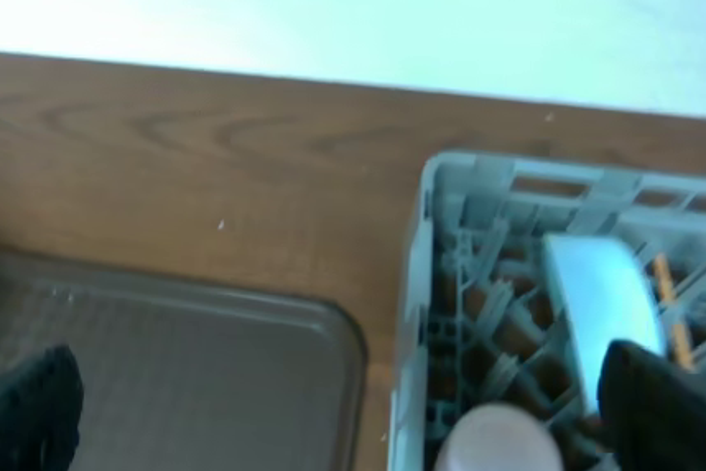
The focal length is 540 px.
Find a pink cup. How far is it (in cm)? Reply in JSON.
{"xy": [506, 452], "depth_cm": 27.6}
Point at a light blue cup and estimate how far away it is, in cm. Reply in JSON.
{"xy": [599, 287], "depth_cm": 30.8}
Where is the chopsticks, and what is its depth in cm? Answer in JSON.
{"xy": [678, 336], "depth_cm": 40.2}
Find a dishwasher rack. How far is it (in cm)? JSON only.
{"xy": [417, 295], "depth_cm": 34.5}
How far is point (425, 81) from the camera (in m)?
0.61
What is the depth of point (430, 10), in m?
0.54
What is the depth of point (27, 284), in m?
0.46
